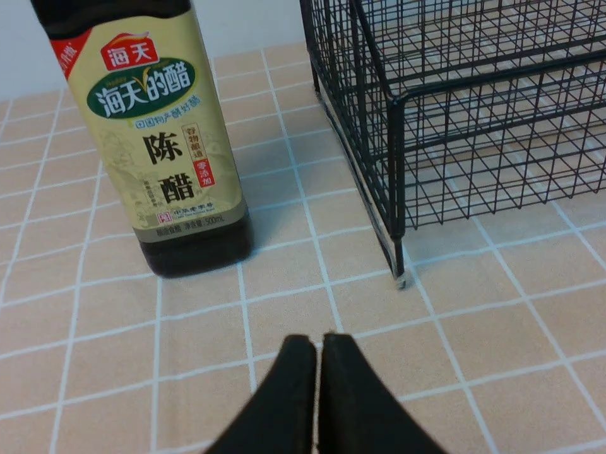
What distance is pixel (579, 214) from the camera at?
roughly 339 mm

From the camera, how far is pixel (481, 314)?
roughly 294 mm

the depth at pixel (108, 75)?
roughly 253 mm

Need depth of pixel (131, 122) from the camera.
roughly 269 mm

Distance of pixel (446, 169) from the lens?
roughly 384 mm

Pixel (396, 161) from pixel (579, 214), distance?
roughly 149 mm

What's the depth of pixel (396, 161) in this frame?
roughly 256 mm

